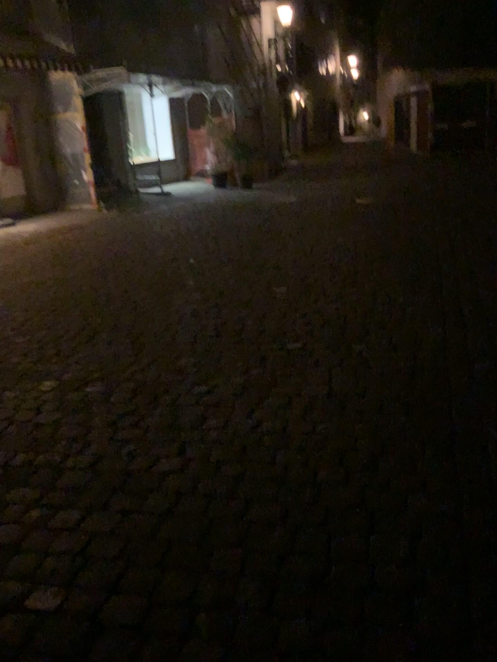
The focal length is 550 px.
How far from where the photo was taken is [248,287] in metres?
4.85

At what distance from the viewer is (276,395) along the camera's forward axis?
2.92 metres

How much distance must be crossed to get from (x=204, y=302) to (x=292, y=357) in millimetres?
1422

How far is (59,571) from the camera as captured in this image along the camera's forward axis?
6.26 ft

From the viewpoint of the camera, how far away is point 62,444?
2.72m

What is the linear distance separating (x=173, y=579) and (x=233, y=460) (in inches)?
26.5

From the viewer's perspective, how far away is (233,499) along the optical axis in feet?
7.13

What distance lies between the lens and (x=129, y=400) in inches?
121

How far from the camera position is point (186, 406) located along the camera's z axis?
2930mm

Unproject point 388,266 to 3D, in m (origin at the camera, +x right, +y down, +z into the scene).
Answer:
(1.26, -0.51, 4.94)

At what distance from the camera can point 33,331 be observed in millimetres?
4391

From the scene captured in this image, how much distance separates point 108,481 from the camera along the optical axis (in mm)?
2387

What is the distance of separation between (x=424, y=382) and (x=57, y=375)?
7.29 feet

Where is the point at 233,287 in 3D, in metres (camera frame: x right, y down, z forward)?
(-0.13, -0.33, 4.91)

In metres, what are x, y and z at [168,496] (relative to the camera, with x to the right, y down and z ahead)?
(-0.32, 0.70, 2.23)

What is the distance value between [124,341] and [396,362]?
6.24 ft

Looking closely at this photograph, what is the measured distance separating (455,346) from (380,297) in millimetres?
1029
